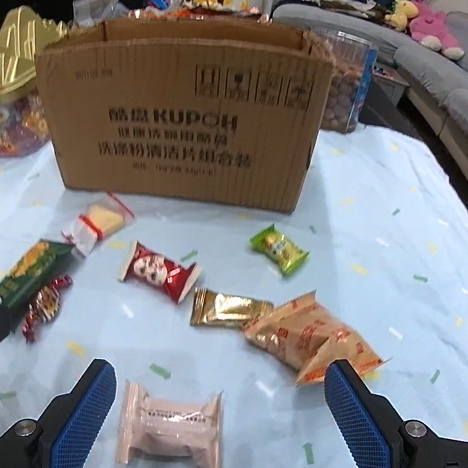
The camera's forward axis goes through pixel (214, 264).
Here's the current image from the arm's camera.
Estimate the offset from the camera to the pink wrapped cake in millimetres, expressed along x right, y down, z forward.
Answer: (-26, 80, 156)
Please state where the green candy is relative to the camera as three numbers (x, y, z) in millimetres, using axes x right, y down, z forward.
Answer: (48, -19, 251)
